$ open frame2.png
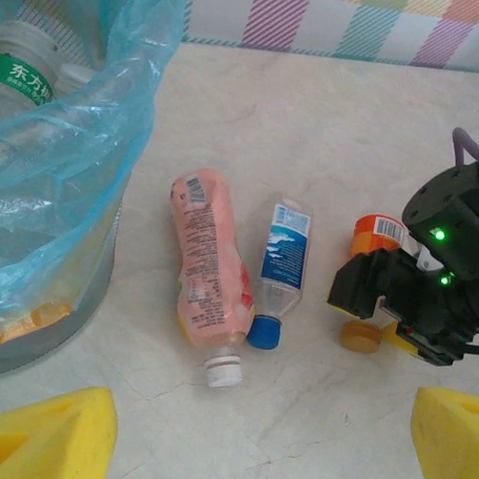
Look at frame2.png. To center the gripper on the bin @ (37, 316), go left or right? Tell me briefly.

For the bin @ (37, 316), it's left.

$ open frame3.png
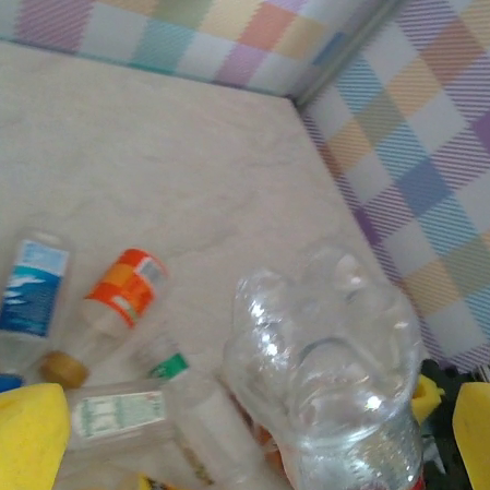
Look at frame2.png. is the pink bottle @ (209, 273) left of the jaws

Yes

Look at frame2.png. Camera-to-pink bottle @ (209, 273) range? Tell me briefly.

Its depth is about 0.359 meters.

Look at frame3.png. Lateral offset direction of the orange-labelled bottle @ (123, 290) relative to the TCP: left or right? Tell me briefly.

The answer is left.

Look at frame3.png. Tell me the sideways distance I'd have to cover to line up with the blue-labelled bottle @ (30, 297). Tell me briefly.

0.198 meters left or so.

